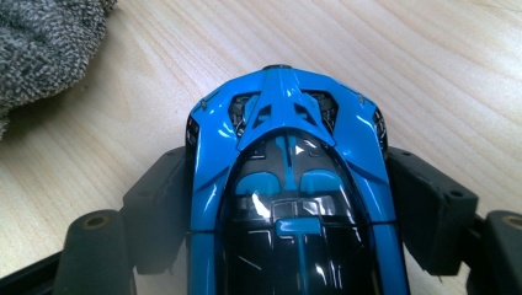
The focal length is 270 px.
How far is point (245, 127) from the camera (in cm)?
7.9
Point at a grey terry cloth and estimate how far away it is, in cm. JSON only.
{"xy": [51, 28], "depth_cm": 10.1}
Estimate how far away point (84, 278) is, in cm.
4.6
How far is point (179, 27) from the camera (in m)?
0.13
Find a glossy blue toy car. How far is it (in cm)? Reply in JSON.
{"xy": [294, 235], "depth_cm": 6.5}
